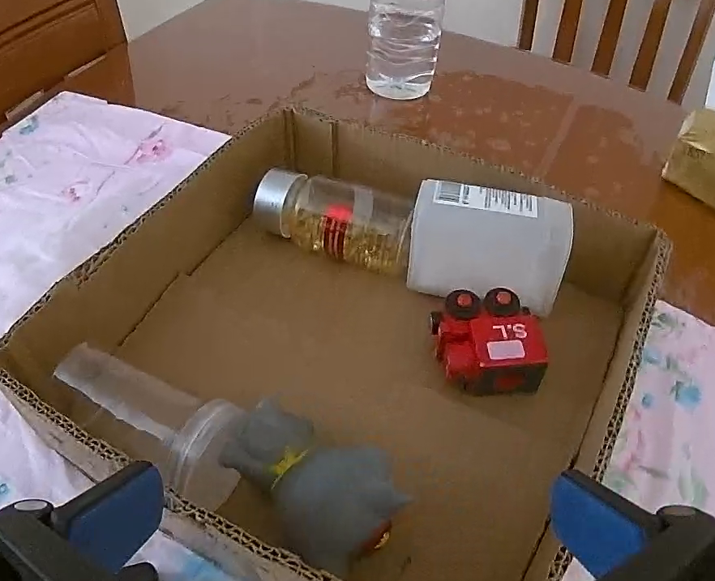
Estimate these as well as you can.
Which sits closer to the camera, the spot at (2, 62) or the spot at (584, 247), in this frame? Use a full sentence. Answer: Comparing how far the spot at (2, 62) and the spot at (584, 247) are from the camera, the nearer is the spot at (584, 247).
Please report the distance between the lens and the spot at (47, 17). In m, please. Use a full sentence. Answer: The spot at (47, 17) lies at roughly 0.565 m from the camera.
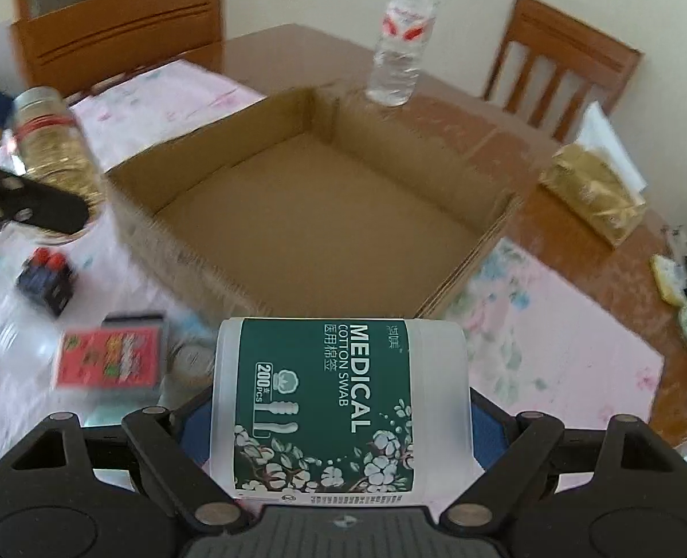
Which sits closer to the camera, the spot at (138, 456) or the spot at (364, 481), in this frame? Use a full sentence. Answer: Comparing how far the spot at (138, 456) and the spot at (364, 481) are from the camera, the nearer is the spot at (138, 456).
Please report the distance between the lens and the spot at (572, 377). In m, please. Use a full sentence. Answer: The spot at (572, 377) lies at roughly 0.324 m from the camera.
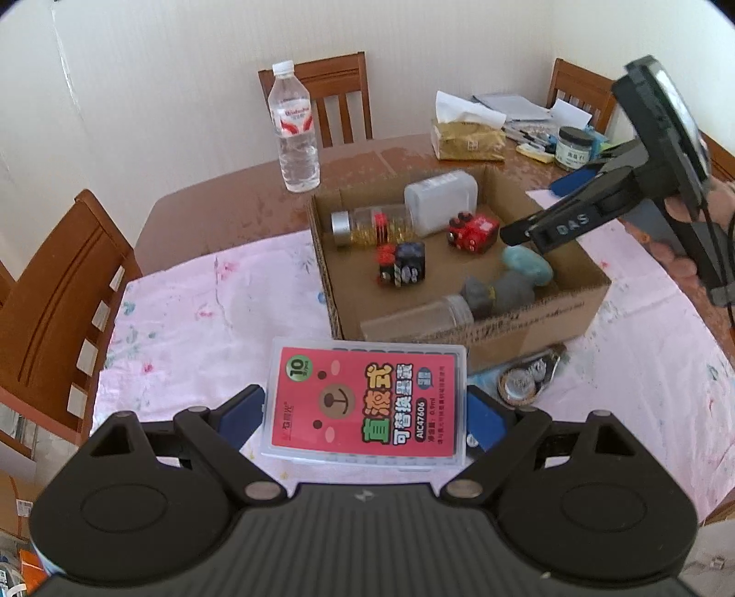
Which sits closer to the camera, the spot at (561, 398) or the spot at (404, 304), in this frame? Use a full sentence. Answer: Comparing how far the spot at (561, 398) and the spot at (404, 304) are from the camera, the nearer is the spot at (561, 398).
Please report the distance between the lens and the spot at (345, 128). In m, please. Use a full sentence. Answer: The spot at (345, 128) lies at roughly 1.159 m from the camera.
